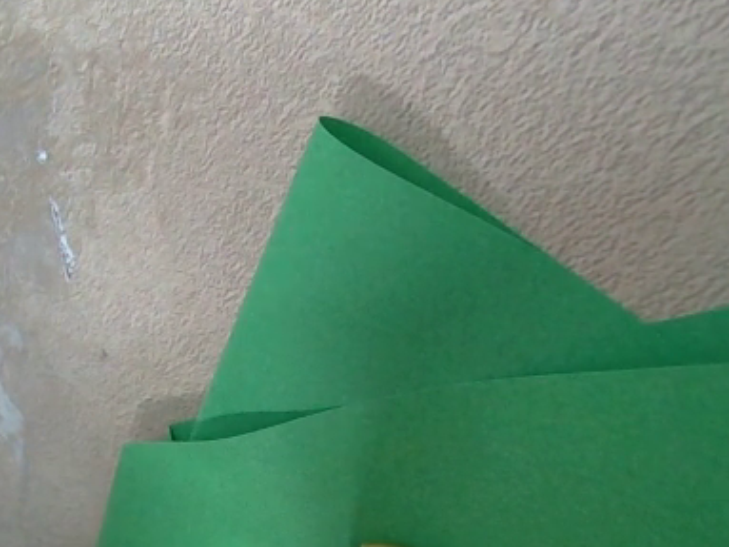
Question: is the surface at x=166, y=418 more distant from the lens than the surface at x=608, y=263
Answer: yep

Question: Is the surface at x=6, y=189 less than 64 mm from the camera?
Answer: nope

Question: is the surface at x=99, y=532 more distant from the lens than the surface at x=318, y=521
Answer: yep

